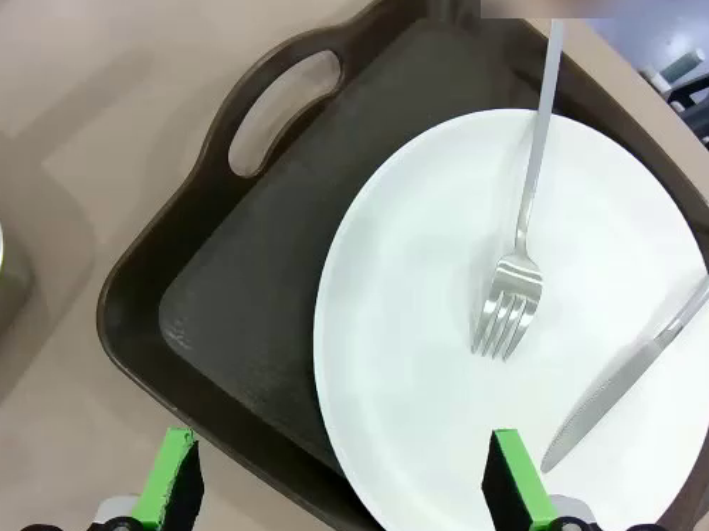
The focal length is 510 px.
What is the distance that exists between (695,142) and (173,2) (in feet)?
1.25

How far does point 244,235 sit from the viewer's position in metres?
0.25

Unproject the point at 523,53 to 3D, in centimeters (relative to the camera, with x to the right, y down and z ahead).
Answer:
(10.4, -13.3, 28.8)

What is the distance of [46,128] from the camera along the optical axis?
23.9 centimetres

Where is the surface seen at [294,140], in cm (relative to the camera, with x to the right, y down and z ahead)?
(-3.2, -6.6, 26.3)

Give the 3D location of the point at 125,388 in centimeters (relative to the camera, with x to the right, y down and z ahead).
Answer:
(-11.0, 5.8, 22.5)

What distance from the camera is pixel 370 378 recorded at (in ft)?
0.76

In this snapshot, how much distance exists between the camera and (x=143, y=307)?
8.80 inches

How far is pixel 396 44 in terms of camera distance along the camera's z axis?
28.5cm

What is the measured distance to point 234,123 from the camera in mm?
232

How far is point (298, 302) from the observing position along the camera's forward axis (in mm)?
246

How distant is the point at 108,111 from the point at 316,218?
0.13m

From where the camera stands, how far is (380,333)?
0.24 metres

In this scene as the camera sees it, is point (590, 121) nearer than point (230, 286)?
No

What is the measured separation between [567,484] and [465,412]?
0.249 ft

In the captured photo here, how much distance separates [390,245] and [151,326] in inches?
4.71

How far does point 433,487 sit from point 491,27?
0.866 feet

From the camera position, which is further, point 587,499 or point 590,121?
point 590,121

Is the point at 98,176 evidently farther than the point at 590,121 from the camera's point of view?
No

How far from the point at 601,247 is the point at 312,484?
0.20 m

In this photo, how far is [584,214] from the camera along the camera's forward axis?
0.27 m
